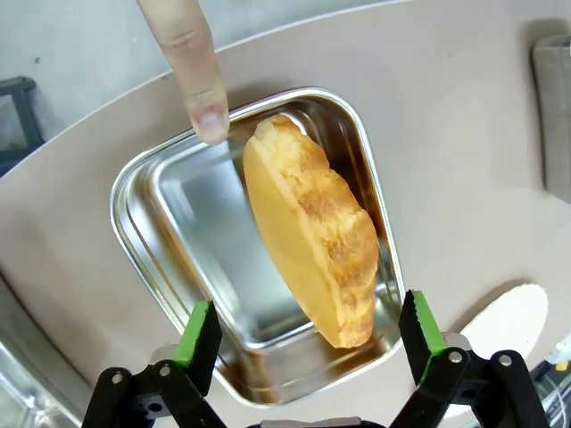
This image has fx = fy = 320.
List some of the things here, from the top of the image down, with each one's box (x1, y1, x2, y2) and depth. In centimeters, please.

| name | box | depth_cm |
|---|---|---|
| silver metal tray | [111, 88, 404, 405] | 18.9 |
| bread loaf | [243, 115, 378, 348] | 14.8 |
| white oval object | [444, 284, 548, 418] | 32.0 |

